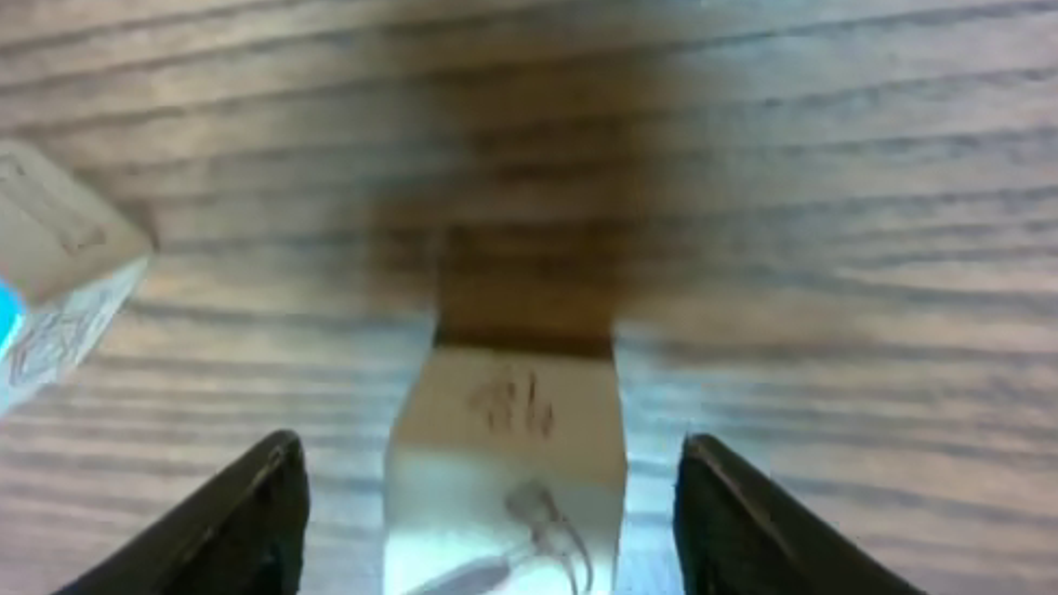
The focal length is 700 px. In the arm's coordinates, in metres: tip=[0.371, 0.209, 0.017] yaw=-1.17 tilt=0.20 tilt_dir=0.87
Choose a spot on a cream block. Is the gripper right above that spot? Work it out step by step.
Cream block: pixel (509, 477)
Spot straight below the gripper: (485, 473)
Error right in the image ≈ 0.004 m
Error up in the image ≈ 0.006 m
Image right, in the arm's axes = (cos(yaw), sin(yaw)) = (cos(-1.17), sin(-1.17)) = (0.390, -0.921)
Image up, in the arm's axes = (-sin(yaw), cos(yaw)) = (0.921, 0.390)
Move = error right × image right + error up × image up = 0.004 × (0.390, -0.921) + 0.006 × (0.921, 0.390) = (0.007, -0.001) m
Goal = tip + move = (0.371, 0.209) + (0.007, -0.001) = (0.378, 0.208) m
Length of the move = √(0.007² + (-0.001)²) = 0.007 m
Lined up (within 0.02 m)? 0.007 < 0.02, so yes
